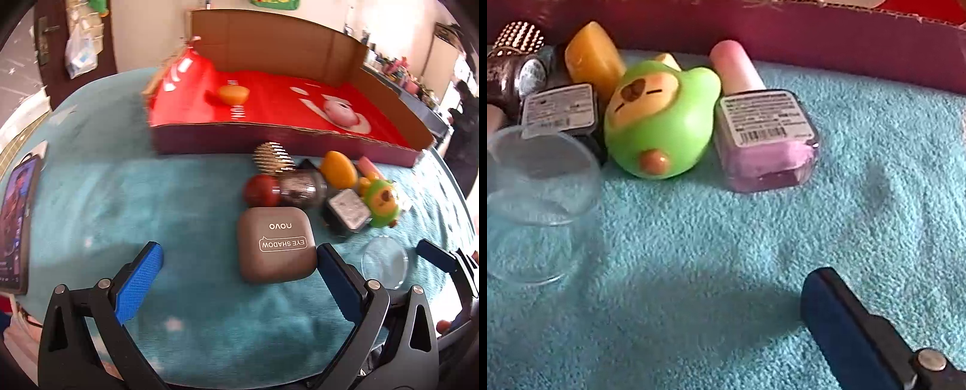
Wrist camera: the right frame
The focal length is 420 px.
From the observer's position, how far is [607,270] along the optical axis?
0.13 meters

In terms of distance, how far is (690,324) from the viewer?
119 millimetres

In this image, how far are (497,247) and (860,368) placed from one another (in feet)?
0.40

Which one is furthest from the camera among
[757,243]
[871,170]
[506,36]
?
[506,36]

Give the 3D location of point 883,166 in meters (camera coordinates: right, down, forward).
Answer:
(0.064, -0.010, 0.160)

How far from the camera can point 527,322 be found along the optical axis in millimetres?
113

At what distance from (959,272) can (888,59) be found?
0.10 meters

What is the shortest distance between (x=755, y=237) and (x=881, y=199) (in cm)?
5.1

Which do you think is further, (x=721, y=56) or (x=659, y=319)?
(x=721, y=56)

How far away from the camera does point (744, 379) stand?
0.11 m

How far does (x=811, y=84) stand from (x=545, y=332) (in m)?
0.15

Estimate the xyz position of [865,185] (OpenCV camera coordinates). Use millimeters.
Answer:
(54, -3, 155)

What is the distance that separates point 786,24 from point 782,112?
0.05 meters

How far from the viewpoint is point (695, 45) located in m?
0.20

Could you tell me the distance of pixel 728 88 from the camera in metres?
0.17

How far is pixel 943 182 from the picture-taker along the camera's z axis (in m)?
0.16

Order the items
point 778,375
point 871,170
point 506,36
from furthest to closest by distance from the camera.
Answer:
point 506,36 > point 871,170 > point 778,375

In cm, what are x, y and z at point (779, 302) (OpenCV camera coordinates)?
(1.7, 3.3, 12.4)

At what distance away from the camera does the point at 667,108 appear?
0.13 metres

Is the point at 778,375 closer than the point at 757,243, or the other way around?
the point at 778,375

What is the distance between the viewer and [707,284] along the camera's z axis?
127 millimetres

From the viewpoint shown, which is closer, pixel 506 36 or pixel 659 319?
pixel 659 319

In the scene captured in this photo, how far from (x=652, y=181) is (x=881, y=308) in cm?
9.2
